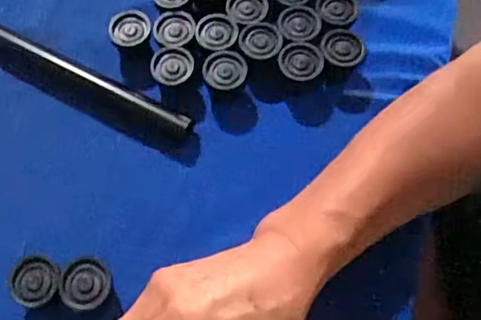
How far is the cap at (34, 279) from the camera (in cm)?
38.9
